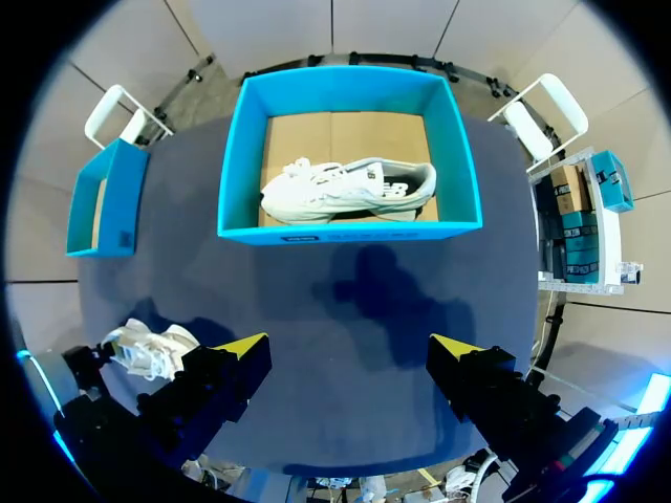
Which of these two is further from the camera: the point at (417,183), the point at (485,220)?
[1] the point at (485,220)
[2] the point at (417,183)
1
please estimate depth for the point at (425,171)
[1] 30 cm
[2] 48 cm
1
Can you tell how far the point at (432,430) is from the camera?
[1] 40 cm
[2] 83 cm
1
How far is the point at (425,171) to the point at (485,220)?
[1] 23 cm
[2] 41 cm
1
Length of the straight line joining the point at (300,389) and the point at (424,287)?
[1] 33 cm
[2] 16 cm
1
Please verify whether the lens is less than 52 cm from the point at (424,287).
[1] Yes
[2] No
1
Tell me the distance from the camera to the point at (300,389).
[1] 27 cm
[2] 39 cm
2
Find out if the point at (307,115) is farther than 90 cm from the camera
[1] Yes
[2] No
2
